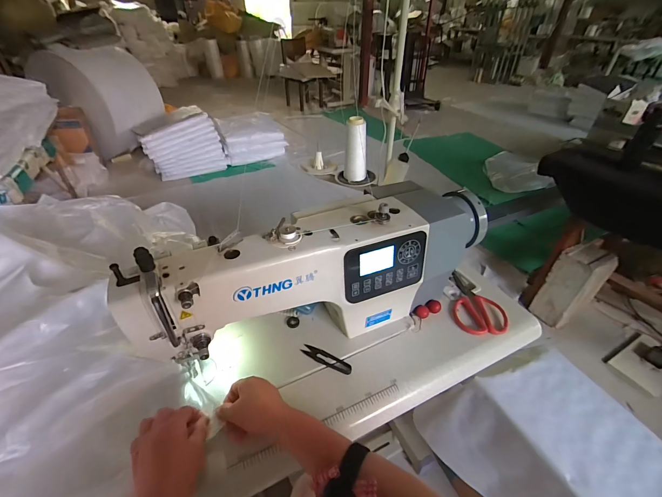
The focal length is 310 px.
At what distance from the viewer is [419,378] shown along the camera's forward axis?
0.533m

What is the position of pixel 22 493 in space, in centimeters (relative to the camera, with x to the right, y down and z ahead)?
(-39.6, 31.5, 39.8)

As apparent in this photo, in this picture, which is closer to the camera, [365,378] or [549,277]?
[365,378]

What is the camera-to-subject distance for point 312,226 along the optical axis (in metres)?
0.494

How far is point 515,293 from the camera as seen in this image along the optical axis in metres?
1.778

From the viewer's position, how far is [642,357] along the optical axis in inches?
53.78

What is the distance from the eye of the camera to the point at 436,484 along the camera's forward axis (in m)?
1.010

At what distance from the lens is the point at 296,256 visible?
0.443 m

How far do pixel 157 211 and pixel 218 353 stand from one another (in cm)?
142.7

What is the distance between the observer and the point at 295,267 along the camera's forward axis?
0.445 metres

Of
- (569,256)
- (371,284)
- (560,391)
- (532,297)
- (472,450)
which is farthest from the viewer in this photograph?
(532,297)

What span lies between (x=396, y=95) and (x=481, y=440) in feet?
2.880

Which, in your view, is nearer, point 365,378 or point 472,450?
point 365,378

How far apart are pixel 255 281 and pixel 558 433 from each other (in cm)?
72.4

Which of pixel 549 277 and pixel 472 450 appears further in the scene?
pixel 549 277

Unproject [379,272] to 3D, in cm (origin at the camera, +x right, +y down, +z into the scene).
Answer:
(7.9, 3.9, 50.7)

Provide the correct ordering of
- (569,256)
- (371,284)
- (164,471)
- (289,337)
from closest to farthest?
1. (164,471)
2. (371,284)
3. (289,337)
4. (569,256)

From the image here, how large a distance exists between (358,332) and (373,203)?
0.246 metres

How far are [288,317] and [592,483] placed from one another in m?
0.664

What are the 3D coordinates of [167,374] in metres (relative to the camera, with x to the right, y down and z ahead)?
(-0.274, 0.211, 0.518)

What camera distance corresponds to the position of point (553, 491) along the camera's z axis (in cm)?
62.9

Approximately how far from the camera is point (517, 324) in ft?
2.024

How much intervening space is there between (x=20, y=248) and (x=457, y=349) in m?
1.004
